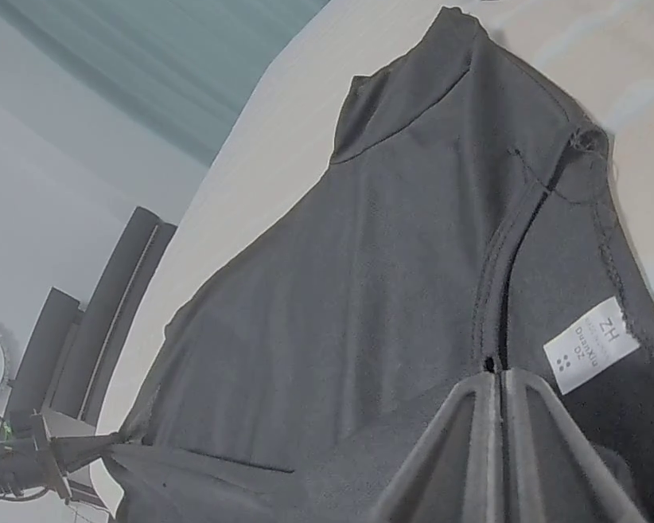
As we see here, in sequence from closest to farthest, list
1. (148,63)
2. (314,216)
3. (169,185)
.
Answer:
1. (314,216)
2. (148,63)
3. (169,185)

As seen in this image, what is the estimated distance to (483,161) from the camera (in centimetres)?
18.7

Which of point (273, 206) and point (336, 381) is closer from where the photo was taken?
point (336, 381)

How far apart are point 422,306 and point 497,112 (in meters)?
0.108

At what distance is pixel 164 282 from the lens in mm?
935

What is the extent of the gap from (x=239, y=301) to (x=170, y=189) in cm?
241.1

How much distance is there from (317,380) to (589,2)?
27.3cm

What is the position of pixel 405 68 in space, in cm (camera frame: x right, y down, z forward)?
(5.2, -14.3, 28.6)

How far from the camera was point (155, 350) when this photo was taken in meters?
0.711

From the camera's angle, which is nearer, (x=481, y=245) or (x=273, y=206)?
(x=481, y=245)

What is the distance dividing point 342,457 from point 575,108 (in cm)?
19.2

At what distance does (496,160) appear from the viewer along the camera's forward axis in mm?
183

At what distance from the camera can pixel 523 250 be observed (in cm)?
15.5

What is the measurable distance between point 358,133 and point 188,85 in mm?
2190

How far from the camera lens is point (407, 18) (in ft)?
1.422

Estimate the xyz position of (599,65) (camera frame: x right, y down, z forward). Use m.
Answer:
(0.126, -0.092, 0.151)

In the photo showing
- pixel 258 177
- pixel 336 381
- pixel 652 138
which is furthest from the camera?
pixel 258 177

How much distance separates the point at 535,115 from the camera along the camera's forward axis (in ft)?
0.563

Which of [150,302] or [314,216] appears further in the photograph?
[150,302]

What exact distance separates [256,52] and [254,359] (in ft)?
6.229

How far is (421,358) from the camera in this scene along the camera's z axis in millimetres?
180

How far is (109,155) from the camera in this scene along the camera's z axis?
2459 mm

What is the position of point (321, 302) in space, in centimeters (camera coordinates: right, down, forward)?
(-0.4, 2.6, 27.8)
